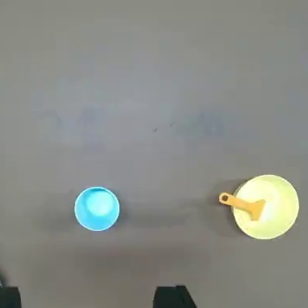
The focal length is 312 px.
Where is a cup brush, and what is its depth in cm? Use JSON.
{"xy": [242, 202], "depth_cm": 56.2}
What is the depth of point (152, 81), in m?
0.579
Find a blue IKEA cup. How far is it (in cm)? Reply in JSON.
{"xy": [95, 208], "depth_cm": 60.3}
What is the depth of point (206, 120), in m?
0.586
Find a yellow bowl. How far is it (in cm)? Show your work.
Location: (280, 217)
Endpoints: (265, 175), (265, 239)
Apparent size = 239 − 175 = 64 px
Real size ≈ 11.9 cm
Distance = focal length × real size ÷ apparent size = 312 × 11.9 ÷ 64 = 58.0 cm
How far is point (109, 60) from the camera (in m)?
0.575
